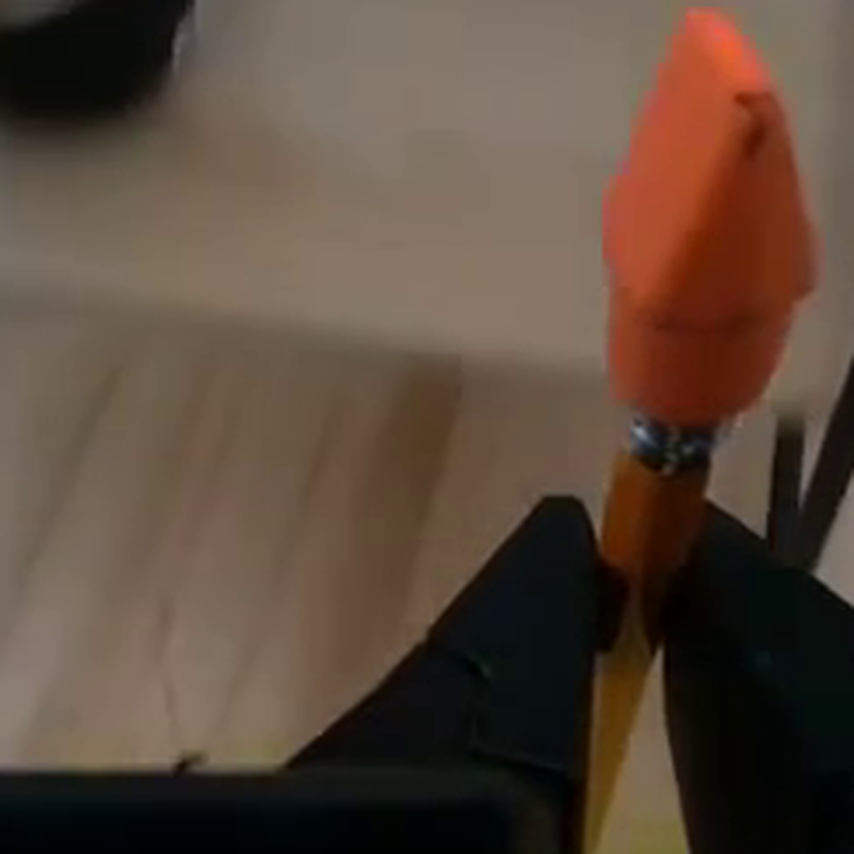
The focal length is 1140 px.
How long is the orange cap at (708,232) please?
2.7 cm
